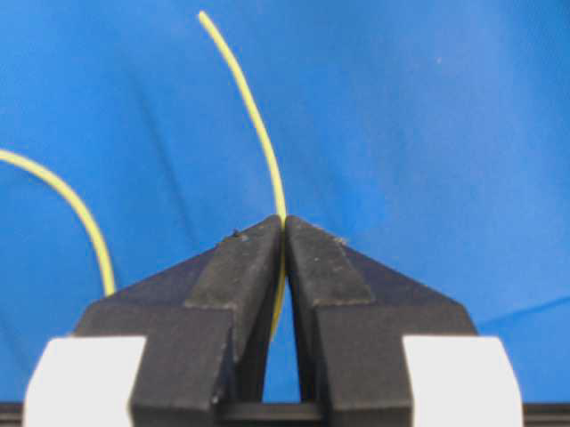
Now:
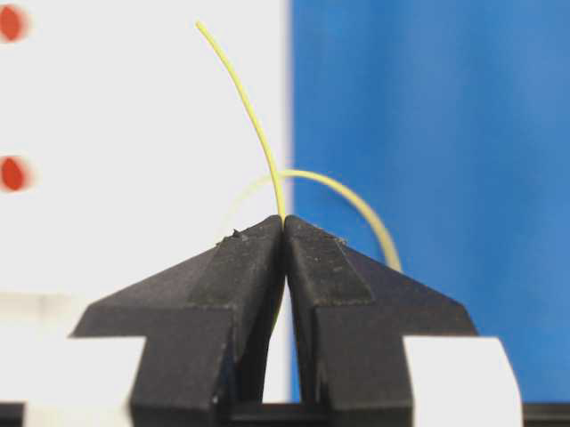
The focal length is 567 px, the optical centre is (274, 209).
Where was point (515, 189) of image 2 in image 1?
[151, 78]
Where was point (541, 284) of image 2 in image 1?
[219, 171]
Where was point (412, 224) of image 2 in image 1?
[43, 159]
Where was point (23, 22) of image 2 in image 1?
out of view
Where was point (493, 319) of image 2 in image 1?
[178, 230]
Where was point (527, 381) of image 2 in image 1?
hidden
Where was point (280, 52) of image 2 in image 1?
out of view
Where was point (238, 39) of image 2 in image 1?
out of view
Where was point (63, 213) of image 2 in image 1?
out of view
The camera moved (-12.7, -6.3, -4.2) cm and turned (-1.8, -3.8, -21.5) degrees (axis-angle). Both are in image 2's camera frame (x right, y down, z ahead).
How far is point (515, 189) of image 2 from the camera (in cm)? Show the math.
Match in image 1: (151, 78)
Lens distortion: small
With the camera's turn undone = (151, 78) rotated by (1.8, 3.8, 21.5) degrees = (248, 32)
Parallax in x = 248 - 515 = -267 px
Pixels from centre = 248 - 274 = -26 px
Depth = (focal length * move right - pixels from centre * move ahead) / parallax = (567 * (-12.7) - (-26) * (-4.2)) / (-267) = (-7200.9 - 109.2) / (-267) = -7310.1 / (-267) = 27.4 cm
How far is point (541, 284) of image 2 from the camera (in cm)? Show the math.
Match in image 1: (219, 171)
Lens distortion: small
With the camera's turn undone = (219, 171) rotated by (1.8, 3.8, 21.5) degrees = (277, 143)
Parallax in x = 277 - 541 = -264 px
Pixels from centre = 277 - 274 = 3 px
Depth = (focal length * move right - pixels from centre * move ahead) / parallax = (567 * (-12.7) - 3 * (-4.2)) / (-264) = (-7200.9 - (-12.6)) / (-264) = -7188.3 / (-264) = 27.2 cm
